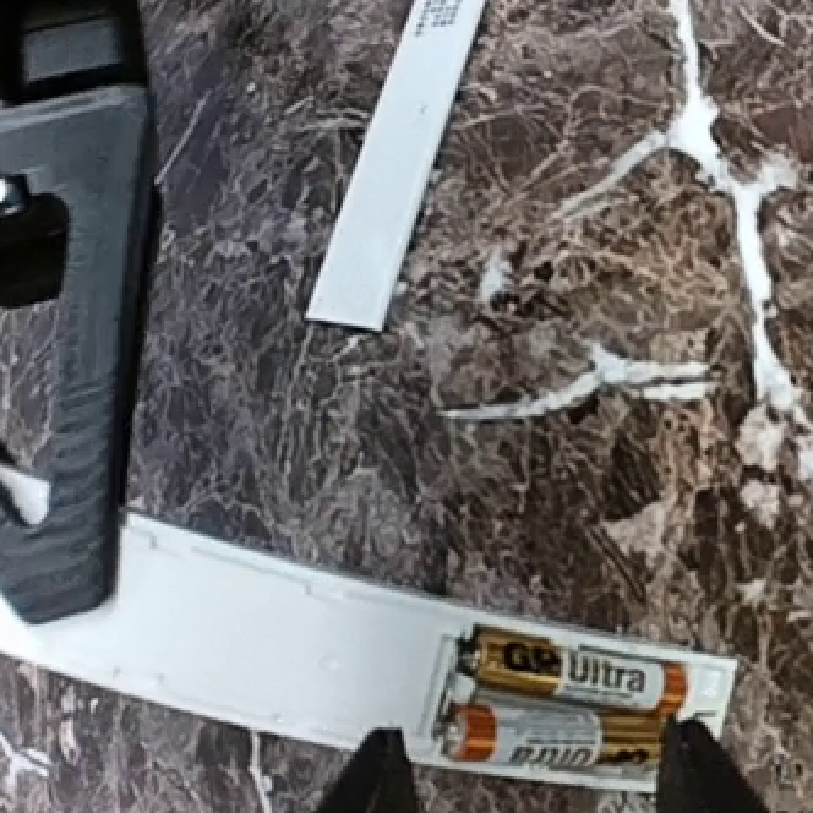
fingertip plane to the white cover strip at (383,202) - 18 cm
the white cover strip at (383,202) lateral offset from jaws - 4 cm left
